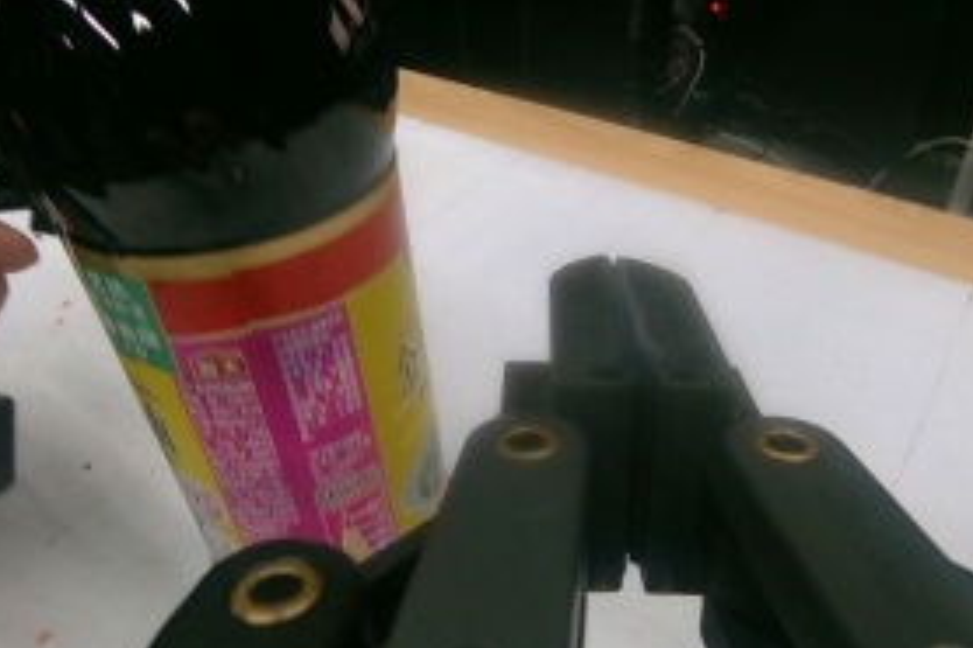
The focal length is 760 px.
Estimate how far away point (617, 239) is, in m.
0.37
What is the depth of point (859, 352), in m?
0.30
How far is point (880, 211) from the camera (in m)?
0.41
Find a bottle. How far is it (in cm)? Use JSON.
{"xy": [194, 71], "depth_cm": 10.4}
